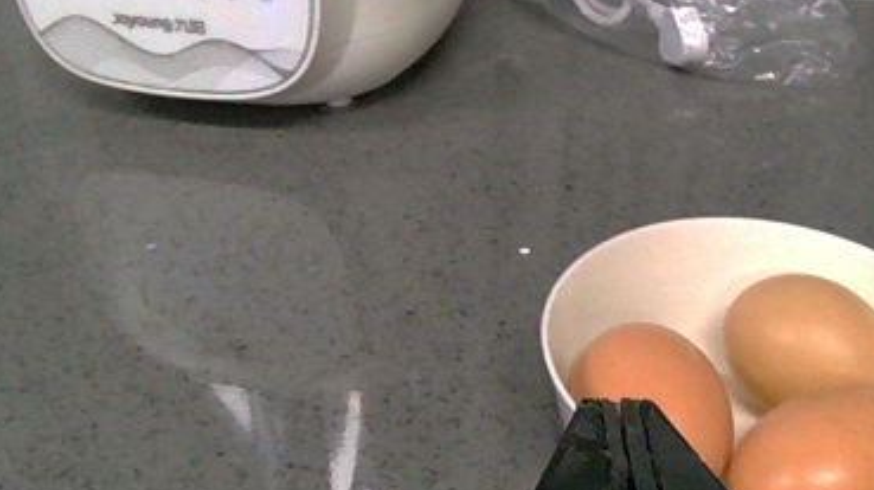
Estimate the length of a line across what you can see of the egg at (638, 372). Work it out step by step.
Actual span: about 4.3 cm
Opposite edges: (588, 346), (733, 421)
Span in pixels = sqrt((733 - 588)^2 + (421 - 346)^2) = 163 px
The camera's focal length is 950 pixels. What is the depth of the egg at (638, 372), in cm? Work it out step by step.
Distance = focal length * actual span / span in pixels = 950 * 4.3 / 163 = 25.1 cm
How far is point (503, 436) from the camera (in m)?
0.280
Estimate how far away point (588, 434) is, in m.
0.092
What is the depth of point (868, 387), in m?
0.243
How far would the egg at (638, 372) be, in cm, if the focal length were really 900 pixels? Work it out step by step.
Distance = focal length * actual span / span in pixels = 900 * 4.3 / 163 = 23.7 cm
